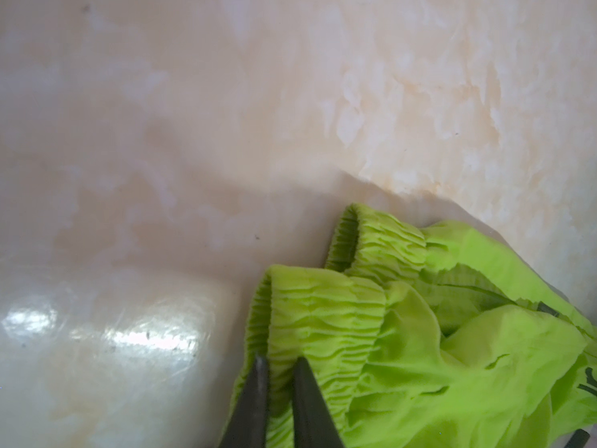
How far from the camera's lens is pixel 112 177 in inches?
3.44

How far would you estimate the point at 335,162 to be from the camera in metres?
0.13

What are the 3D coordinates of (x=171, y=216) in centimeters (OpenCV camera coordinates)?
(-4.9, -0.3, 10.0)

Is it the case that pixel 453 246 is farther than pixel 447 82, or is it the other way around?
pixel 453 246

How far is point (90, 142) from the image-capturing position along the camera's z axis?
82mm

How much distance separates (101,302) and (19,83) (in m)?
0.07

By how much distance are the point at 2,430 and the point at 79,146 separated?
0.324 feet

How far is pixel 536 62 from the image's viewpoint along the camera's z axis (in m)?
0.19

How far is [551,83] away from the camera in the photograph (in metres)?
0.21

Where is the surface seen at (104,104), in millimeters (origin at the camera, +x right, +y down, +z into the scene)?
(-63, -36, 82)

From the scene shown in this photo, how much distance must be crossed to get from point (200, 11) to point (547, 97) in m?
0.25

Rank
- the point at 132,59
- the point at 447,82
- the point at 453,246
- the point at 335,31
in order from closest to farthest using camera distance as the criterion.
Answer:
1. the point at 132,59
2. the point at 335,31
3. the point at 447,82
4. the point at 453,246

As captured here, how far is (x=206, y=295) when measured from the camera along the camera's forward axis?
11.5cm

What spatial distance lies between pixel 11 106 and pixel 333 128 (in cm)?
11.3

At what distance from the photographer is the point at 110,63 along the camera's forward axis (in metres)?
0.08

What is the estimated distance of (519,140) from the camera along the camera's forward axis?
8.02 inches

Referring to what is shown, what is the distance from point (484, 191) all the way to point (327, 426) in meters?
0.19

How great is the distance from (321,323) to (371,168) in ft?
0.26

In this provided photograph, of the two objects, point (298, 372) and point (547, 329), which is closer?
point (298, 372)

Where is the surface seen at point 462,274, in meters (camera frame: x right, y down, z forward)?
(0.116, 0.034, 0.202)

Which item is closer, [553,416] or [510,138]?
[510,138]

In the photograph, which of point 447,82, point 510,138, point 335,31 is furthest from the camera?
point 510,138

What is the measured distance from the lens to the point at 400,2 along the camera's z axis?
0.13 metres
